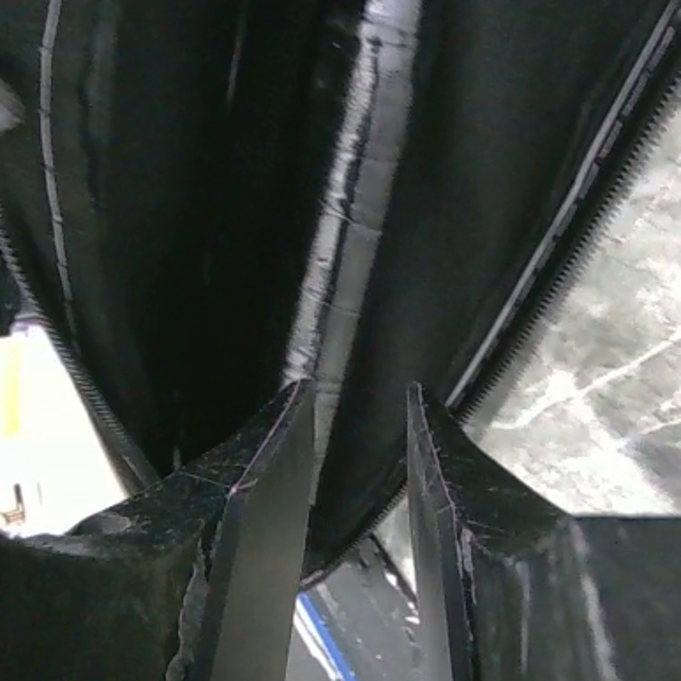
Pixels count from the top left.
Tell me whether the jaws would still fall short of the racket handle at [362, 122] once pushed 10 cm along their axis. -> no
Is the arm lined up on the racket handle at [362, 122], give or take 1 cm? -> no
